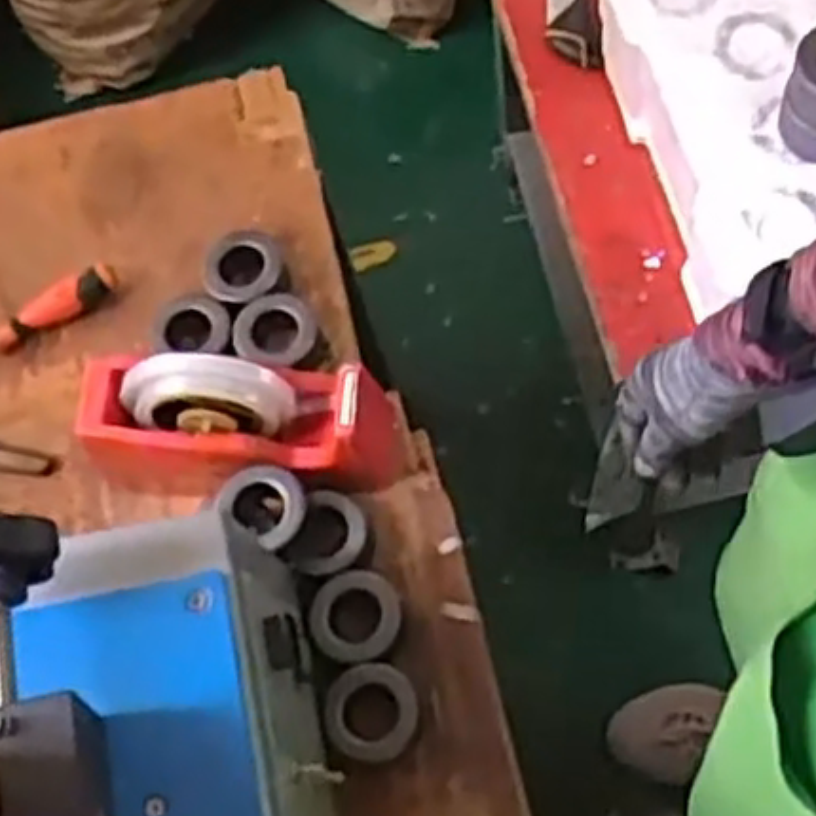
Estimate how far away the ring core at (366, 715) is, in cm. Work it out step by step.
Opposite edges: (373, 662), (373, 767)
True span ≈ 6.8 cm
Span in pixels = 767 - 662 = 105 px
Focal length ≈ 1240 px
Distance = focal length × true span / span in pixels = 1240 × 6.8 / 105 = 80.3 cm
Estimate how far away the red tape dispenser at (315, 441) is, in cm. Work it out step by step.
Opposite edges: (74, 421), (403, 425)
True span ≈ 22.5 cm
Span in pixels = √((403 - 74)² + (425 - 421)²) = 329 px
Distance = focal length × true span / span in pixels = 1240 × 22.5 / 329 = 84.8 cm
